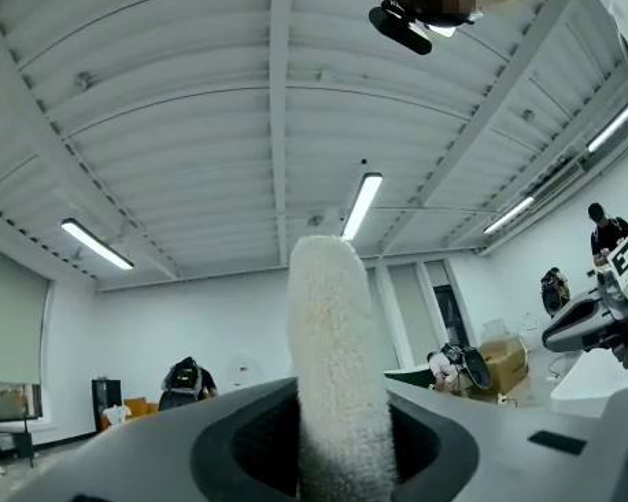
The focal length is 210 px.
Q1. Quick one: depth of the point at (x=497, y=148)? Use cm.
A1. 204.0 cm

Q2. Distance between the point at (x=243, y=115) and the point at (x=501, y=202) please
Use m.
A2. 4.173 m

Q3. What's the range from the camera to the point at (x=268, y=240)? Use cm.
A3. 328.1 cm

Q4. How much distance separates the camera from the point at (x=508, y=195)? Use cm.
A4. 276.3 cm

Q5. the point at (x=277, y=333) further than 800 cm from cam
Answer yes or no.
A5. No

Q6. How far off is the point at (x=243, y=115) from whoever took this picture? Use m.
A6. 1.538 m

